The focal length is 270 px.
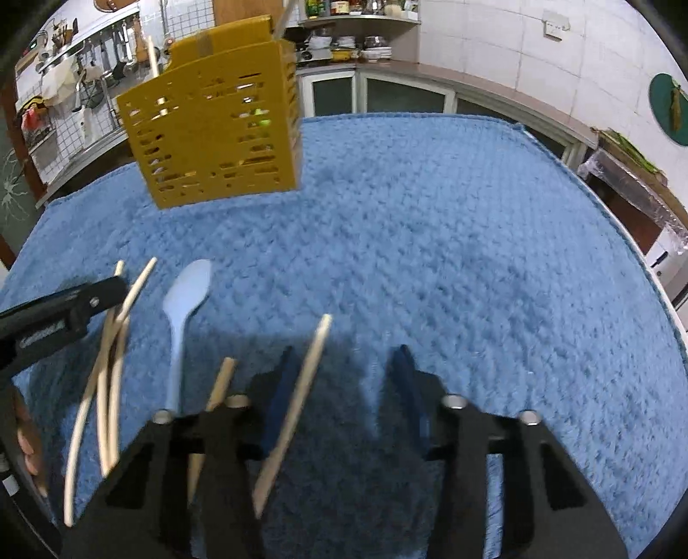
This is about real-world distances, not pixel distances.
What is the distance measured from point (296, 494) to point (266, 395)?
0.05 m

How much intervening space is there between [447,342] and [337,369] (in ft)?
0.19

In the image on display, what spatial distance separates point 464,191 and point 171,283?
0.822 ft

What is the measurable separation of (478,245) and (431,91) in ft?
3.26

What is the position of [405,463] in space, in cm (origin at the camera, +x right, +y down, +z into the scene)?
(2.6, 7.8, 9.3)

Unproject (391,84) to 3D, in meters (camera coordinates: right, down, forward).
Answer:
(0.206, -0.884, 0.924)

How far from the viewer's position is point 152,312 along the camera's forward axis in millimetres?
140

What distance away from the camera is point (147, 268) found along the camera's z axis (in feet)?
0.52

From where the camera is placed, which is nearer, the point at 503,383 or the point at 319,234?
the point at 503,383

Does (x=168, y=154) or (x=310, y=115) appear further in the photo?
(x=310, y=115)

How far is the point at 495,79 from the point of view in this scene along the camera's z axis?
0.93 metres

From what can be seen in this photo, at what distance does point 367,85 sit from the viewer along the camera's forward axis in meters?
1.02

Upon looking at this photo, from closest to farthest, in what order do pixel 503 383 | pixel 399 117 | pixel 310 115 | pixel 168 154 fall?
1. pixel 503 383
2. pixel 168 154
3. pixel 399 117
4. pixel 310 115

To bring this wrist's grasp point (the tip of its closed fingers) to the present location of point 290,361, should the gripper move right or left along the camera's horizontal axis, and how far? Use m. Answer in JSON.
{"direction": "left", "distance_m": 0.023}

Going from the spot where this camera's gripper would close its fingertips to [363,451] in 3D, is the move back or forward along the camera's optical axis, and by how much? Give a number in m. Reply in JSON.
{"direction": "back", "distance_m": 0.032}

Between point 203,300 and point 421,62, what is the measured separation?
1814mm

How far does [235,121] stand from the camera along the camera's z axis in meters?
0.16

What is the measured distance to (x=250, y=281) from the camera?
154mm

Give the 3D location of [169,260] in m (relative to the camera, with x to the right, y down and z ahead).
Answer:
(-0.132, -0.017, 0.167)

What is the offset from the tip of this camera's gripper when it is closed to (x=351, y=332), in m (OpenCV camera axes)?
(0.002, -0.011, 0.004)

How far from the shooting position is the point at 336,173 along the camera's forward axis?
0.23 m

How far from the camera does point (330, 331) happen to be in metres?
0.13

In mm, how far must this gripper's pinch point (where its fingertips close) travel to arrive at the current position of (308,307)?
33

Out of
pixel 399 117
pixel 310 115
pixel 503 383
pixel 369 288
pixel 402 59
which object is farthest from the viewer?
pixel 402 59

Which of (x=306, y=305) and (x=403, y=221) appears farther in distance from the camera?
(x=403, y=221)

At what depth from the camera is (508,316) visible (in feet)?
0.45

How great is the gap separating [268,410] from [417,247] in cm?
13.6
